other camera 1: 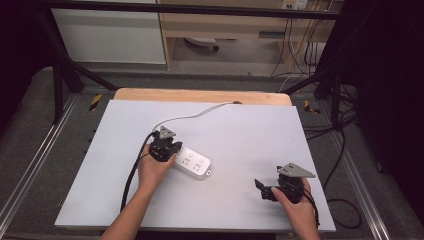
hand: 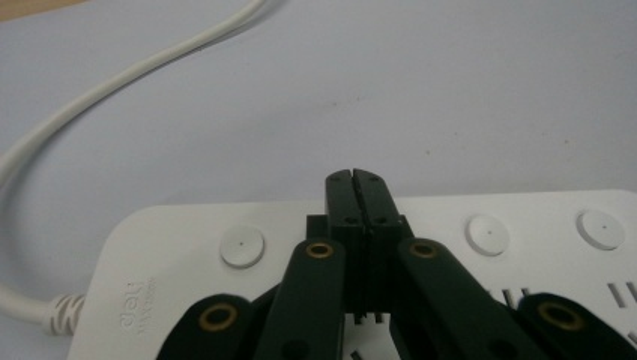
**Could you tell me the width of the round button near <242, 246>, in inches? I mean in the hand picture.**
about 0.6in

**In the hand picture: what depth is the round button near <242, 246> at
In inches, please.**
about 4.1in

